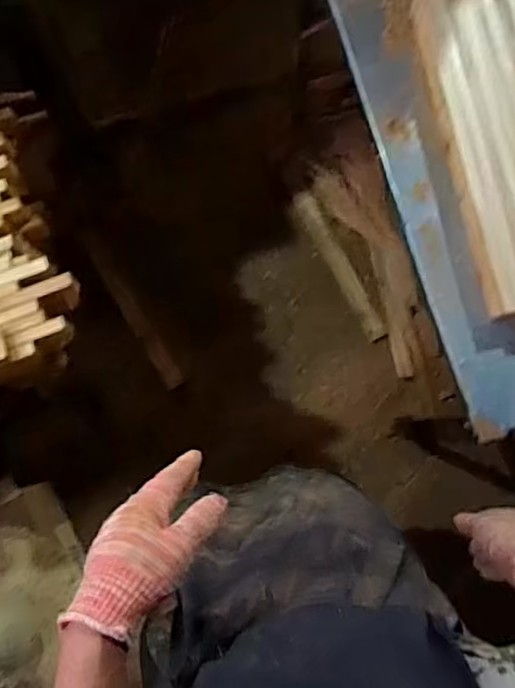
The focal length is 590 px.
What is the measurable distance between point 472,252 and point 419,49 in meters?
0.319

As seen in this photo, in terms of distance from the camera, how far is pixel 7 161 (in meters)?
0.979

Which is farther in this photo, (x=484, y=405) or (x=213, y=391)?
(x=213, y=391)

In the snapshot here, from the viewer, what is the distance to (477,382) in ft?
2.741

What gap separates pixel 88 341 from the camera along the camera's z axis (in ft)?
4.858

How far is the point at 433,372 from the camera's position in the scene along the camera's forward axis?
116.6 cm

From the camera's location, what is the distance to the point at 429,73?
2.889 ft

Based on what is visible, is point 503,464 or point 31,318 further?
point 503,464

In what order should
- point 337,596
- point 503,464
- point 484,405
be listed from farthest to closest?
point 503,464
point 484,405
point 337,596

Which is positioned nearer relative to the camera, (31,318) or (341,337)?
(31,318)

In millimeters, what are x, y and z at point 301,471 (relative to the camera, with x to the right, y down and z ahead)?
(75, 219, 1014)

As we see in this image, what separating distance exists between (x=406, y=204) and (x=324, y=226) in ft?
2.125

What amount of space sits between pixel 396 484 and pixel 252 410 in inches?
15.77

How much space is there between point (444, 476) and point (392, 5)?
3.231ft

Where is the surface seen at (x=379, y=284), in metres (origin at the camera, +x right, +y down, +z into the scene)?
(0.307, -0.148, 1.486)

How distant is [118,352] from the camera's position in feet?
4.918

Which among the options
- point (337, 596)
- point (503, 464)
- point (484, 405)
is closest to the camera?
point (337, 596)

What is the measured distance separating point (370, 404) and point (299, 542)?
808 mm

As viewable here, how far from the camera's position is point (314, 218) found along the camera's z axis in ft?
5.004

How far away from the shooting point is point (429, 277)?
0.861m

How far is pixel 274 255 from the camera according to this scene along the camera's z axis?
1546mm

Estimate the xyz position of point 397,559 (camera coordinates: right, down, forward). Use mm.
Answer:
(151, 232, 631)

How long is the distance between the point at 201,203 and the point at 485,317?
36.51 inches
